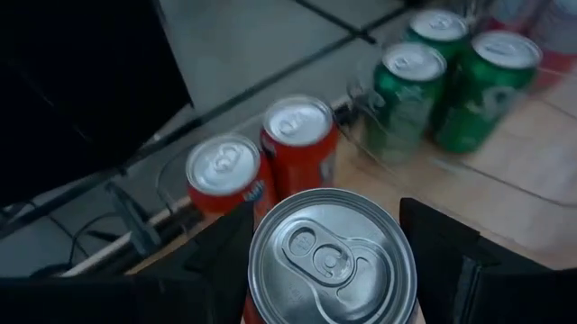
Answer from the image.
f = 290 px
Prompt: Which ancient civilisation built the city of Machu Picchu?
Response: Machu Picchu was built by the Inca civilisation.

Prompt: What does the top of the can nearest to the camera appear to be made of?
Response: It appears to be made of shiny, silver-coloured metal.

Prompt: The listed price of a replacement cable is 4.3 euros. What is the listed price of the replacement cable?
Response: 4.3 euros

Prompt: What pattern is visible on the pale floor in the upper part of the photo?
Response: Dark lines between tiles

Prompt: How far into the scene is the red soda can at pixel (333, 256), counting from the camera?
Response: Depth: 83 mm.

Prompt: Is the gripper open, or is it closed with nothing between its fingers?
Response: Open, around a can

